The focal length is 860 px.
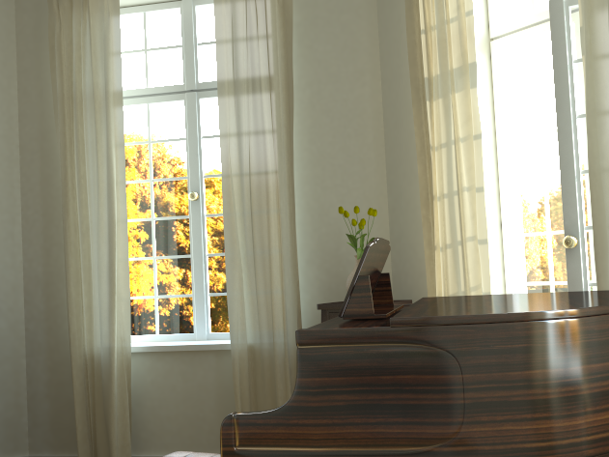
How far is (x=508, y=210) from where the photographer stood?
5.24 m

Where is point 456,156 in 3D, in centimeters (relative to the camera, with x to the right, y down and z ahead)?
(86, -41, 491)

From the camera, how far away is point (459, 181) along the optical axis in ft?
16.1

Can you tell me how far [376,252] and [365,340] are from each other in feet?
2.39

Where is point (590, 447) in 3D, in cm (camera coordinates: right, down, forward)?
(82, 63, 250)

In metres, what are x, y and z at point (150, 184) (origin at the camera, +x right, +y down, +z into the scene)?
(-1.16, -0.33, 6.37)

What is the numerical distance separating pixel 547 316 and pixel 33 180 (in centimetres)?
466

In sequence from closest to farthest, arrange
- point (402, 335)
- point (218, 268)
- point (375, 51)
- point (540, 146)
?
point (402, 335)
point (540, 146)
point (375, 51)
point (218, 268)

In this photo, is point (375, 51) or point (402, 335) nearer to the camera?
point (402, 335)

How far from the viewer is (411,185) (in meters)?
5.51

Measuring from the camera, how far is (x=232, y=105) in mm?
5829

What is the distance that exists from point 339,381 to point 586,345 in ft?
2.38

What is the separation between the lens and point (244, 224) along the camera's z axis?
5.74 metres

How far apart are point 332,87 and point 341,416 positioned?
364 centimetres

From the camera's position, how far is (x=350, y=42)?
5.80 metres

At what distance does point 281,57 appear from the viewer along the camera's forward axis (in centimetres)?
574

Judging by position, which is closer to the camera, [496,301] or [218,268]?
[496,301]

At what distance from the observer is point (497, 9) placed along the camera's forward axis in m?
5.30

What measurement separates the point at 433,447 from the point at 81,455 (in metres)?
3.97

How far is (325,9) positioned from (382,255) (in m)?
2.92

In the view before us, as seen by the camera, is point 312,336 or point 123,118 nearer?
point 312,336

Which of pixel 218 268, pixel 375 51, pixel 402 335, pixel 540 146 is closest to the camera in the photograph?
pixel 402 335

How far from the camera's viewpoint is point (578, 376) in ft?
8.18
